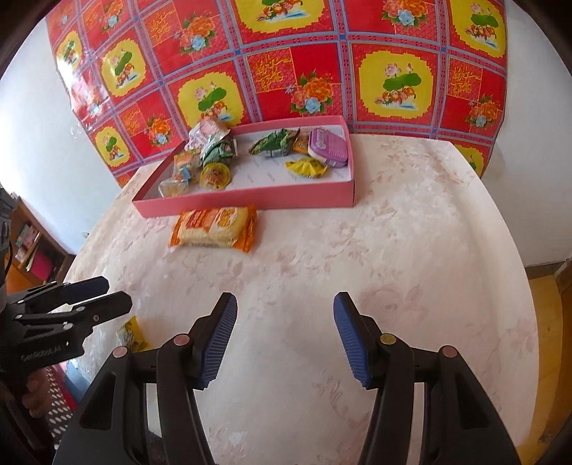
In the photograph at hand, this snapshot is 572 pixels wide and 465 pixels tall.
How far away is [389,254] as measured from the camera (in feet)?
0.542

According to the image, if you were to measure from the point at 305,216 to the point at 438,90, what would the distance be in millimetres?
287

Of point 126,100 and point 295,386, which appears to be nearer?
point 295,386

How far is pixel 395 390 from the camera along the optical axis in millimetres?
47

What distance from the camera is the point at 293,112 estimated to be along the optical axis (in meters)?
0.300

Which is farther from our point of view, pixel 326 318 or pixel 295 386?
pixel 326 318

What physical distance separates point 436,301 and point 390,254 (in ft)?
0.181

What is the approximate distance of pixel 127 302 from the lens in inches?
5.42

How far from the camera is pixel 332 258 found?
174 millimetres

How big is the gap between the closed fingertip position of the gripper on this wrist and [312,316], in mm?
31

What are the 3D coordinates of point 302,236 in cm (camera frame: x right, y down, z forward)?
(1.4, -0.3, 19.4)

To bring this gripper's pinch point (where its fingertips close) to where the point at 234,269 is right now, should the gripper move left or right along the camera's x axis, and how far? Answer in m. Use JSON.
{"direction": "left", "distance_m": 0.046}

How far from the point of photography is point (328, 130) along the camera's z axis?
29.6 cm

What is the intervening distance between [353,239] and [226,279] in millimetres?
113

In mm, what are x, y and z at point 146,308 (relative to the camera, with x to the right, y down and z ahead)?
(-137, 67, 174)

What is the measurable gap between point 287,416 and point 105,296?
15.6cm

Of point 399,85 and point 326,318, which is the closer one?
point 326,318

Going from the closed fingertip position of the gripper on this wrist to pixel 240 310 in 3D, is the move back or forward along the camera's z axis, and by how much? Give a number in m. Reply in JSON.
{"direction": "forward", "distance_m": 0.031}

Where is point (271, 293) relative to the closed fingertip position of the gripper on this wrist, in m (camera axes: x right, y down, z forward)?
(-0.013, 0.005, 0.036)

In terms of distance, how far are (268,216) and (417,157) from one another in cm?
20.8

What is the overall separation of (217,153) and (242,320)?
21.1cm

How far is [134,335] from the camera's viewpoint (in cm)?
14.2

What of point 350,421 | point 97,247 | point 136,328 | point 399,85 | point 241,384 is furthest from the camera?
point 97,247

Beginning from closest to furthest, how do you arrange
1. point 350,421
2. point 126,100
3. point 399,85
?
point 350,421, point 399,85, point 126,100

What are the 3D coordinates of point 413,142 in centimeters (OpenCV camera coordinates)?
(18.8, -14.5, 26.5)

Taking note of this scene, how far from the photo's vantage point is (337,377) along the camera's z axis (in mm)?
118

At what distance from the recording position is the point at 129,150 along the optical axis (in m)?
0.373
